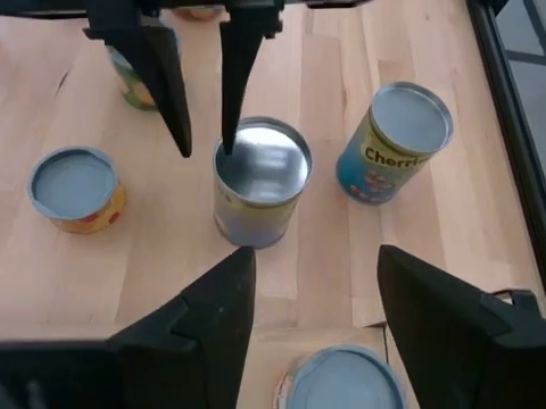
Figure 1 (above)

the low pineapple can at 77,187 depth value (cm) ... 29.5
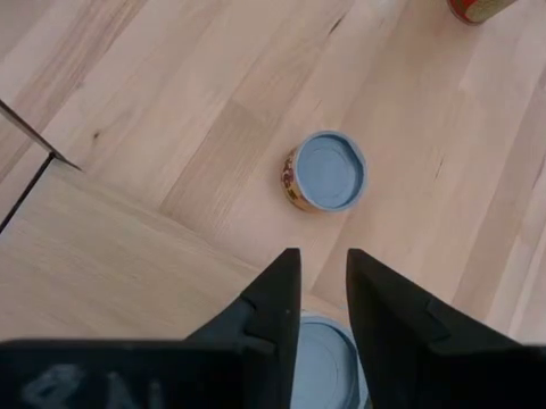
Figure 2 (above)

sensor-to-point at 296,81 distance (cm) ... 32.5
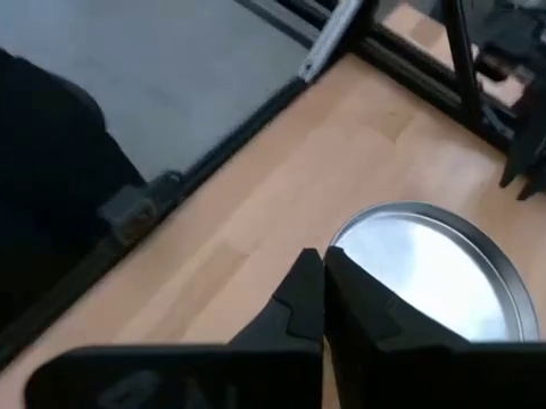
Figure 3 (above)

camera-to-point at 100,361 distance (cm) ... 3.4
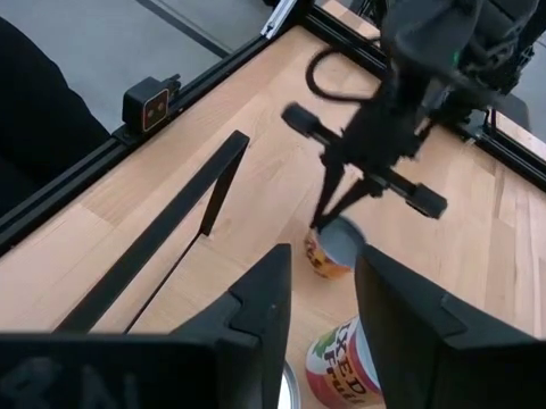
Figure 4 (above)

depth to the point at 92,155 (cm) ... 40.0
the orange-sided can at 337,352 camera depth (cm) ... 26.3
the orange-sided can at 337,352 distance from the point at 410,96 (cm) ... 21.4
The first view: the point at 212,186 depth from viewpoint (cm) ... 34.1
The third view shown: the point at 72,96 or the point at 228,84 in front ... point at 72,96
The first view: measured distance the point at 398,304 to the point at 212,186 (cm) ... 26.7
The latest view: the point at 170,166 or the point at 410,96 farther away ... point at 170,166
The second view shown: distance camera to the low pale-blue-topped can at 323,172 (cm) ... 29.5
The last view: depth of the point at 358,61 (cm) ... 71.3
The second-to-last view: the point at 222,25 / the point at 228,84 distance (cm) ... 37.7
